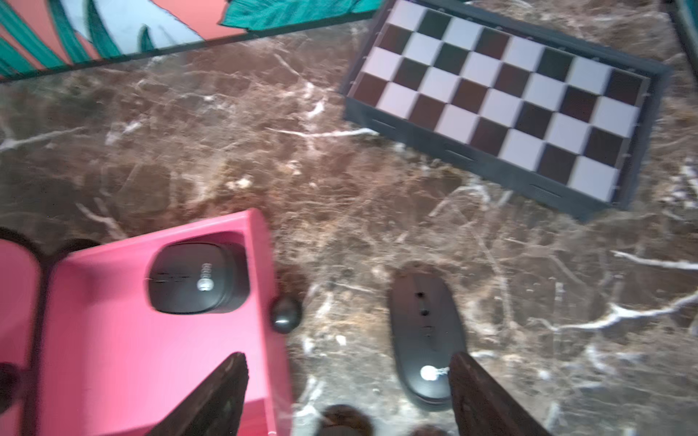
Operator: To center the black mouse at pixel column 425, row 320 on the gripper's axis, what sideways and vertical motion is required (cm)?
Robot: Right 6.2cm, down 6.2cm.
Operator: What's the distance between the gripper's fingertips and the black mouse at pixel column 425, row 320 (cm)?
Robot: 11.9cm.
